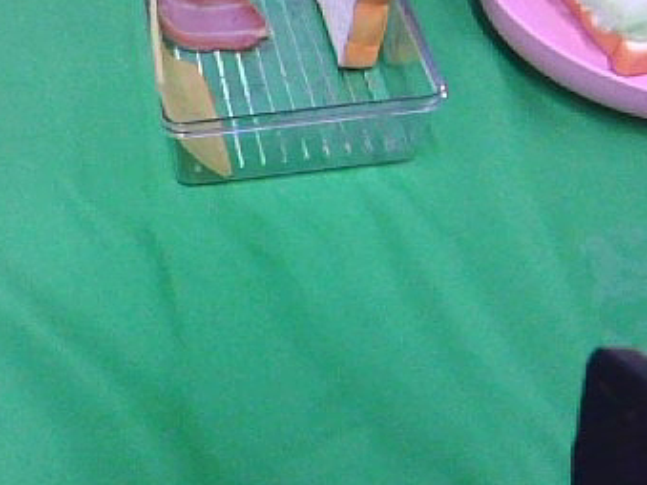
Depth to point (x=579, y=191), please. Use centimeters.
47.9 cm
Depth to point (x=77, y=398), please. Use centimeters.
38.7 cm
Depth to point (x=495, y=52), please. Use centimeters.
53.4 cm
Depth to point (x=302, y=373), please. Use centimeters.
40.5 cm
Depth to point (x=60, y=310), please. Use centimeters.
41.0 cm
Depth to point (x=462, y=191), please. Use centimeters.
47.2 cm
